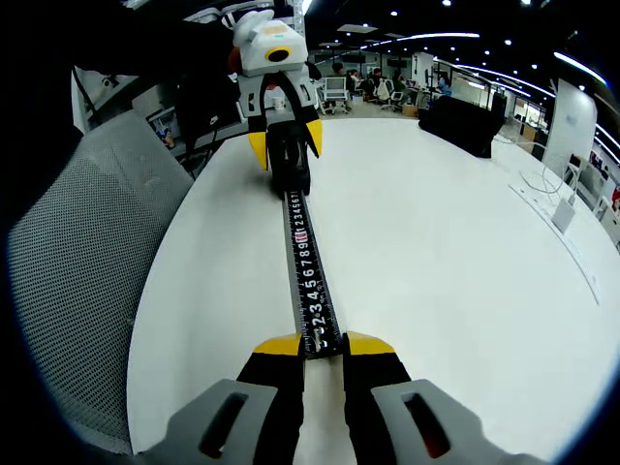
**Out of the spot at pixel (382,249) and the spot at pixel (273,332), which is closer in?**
The spot at pixel (273,332)

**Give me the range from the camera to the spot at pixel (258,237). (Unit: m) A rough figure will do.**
0.20m

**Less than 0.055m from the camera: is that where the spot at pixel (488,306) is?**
No

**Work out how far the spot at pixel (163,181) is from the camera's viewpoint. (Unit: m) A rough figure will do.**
0.26m

